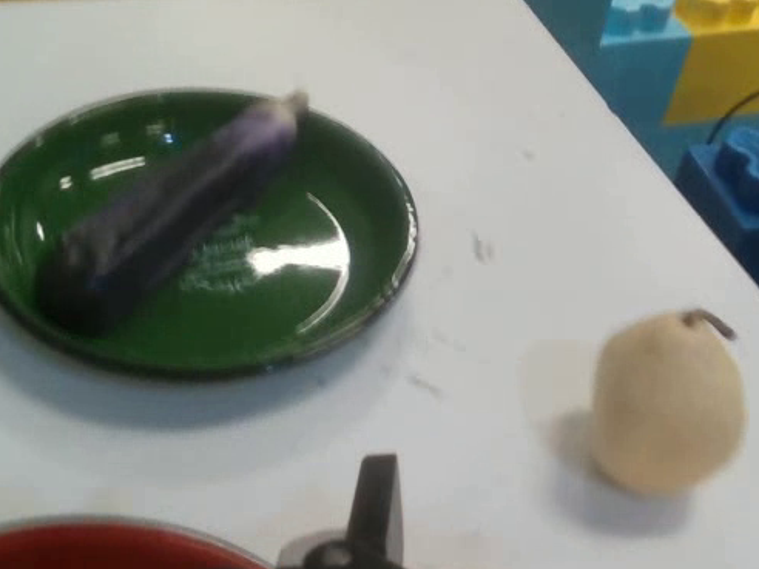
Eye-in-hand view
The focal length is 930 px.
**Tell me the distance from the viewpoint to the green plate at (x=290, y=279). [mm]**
510 mm.

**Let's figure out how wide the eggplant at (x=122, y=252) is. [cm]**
4.4 cm.

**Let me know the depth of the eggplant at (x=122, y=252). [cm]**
46.0 cm.

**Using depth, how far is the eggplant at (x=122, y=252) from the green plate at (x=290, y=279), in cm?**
9.1 cm.

